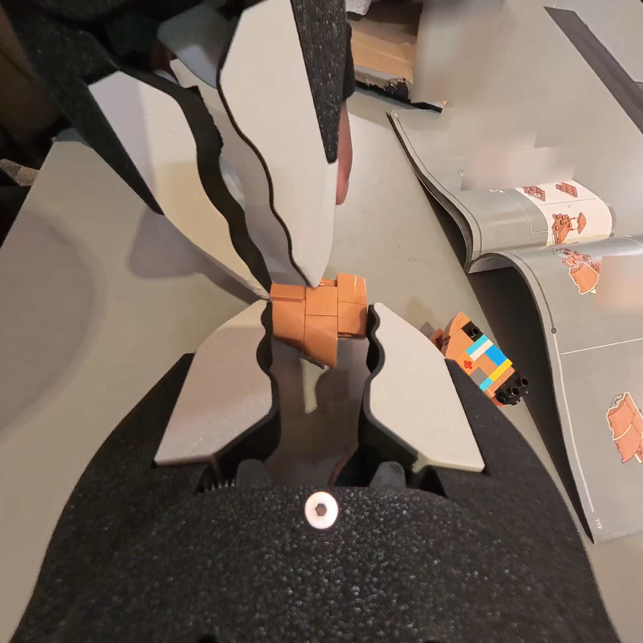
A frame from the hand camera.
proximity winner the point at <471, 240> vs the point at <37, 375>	the point at <37, 375>
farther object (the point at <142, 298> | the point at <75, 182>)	the point at <75, 182>
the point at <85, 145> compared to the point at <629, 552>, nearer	the point at <629, 552>
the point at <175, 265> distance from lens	18.1 centimeters
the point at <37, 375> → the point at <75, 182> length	14.6 centimeters
